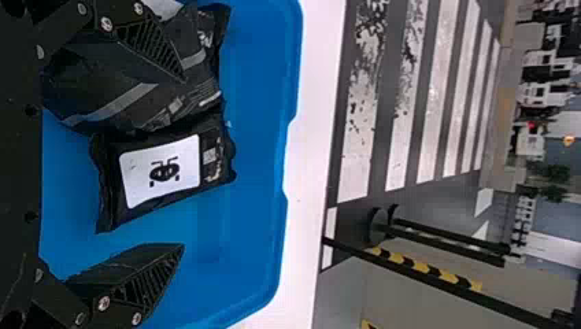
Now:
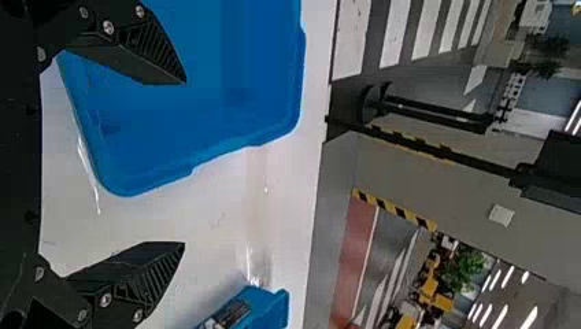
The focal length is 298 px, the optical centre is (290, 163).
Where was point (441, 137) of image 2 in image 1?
[457, 267]
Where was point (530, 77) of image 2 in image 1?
[540, 200]
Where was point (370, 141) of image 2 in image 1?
[378, 269]
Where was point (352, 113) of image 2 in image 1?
[359, 235]
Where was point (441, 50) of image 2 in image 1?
[445, 174]
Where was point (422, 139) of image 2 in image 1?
[436, 267]
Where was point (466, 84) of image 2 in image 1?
[475, 206]
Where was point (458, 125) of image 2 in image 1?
[473, 255]
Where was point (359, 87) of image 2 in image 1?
[366, 209]
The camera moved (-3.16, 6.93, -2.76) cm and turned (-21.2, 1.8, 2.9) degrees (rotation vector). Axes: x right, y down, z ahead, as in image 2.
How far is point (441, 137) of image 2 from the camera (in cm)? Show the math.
Same point in image 1: (457, 267)
Lens distortion: small
With the camera's turn undone = (457, 267) rotated by (21.2, -1.8, -2.9) degrees = (439, 144)
Parallax in y = 144 - 137 = 7 px, too small to triangulate
Estimated depth ≈ 238.3 cm
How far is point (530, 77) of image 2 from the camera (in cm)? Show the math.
Same point in image 1: (540, 200)
Lens distortion: small
With the camera's turn undone = (540, 200) rotated by (21.2, -1.8, -2.9) degrees = (531, 76)
Parallax in x = 531 - 530 = 1 px, too small to triangulate
Estimated depth ≈ 964.9 cm
